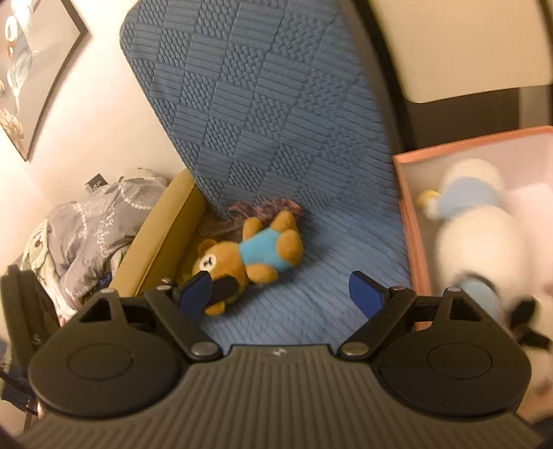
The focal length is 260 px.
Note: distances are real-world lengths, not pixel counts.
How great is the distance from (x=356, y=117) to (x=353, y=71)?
61 millimetres

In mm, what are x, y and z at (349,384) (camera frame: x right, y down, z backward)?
(15, 34, -46)

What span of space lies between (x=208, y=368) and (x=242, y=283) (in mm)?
313

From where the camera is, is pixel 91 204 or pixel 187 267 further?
pixel 91 204

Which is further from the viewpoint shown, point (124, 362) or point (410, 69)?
point (410, 69)

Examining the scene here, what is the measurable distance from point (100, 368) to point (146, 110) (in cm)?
92.3

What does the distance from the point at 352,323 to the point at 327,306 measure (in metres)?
0.043

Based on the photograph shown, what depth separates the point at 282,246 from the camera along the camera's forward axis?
0.351m

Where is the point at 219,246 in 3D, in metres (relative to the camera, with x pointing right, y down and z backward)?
(-0.092, 0.029, -0.373)

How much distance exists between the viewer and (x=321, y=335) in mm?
283

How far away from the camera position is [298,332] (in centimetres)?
30.0

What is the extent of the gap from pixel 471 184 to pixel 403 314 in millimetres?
244

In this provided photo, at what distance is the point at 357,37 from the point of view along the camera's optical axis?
0.238m

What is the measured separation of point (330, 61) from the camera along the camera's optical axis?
0.855ft

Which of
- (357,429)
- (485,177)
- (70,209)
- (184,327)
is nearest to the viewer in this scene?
(357,429)

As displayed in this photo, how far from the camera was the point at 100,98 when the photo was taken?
71.3 cm

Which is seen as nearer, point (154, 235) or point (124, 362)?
point (124, 362)

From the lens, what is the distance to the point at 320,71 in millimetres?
270

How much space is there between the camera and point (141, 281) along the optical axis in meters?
0.347

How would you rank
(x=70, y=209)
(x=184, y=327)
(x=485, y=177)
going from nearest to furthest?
(x=184, y=327) < (x=485, y=177) < (x=70, y=209)

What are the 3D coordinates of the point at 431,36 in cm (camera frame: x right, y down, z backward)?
(19.8, -25.1, -22.0)

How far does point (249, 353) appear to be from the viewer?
0.188 ft

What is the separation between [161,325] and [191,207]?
0.417 meters
